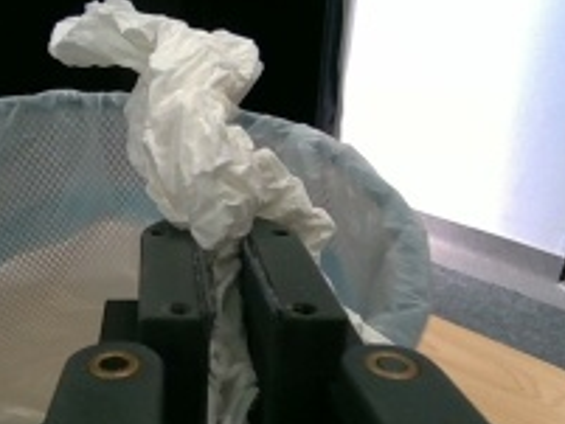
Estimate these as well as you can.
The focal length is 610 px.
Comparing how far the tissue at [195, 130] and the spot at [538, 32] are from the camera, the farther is the spot at [538, 32].
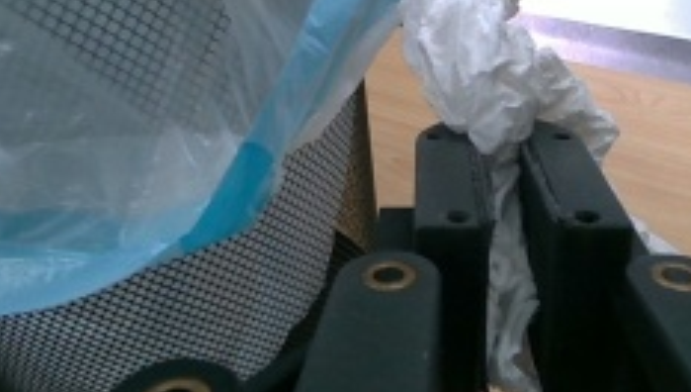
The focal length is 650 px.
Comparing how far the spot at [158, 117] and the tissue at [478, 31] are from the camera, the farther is the spot at [158, 117].
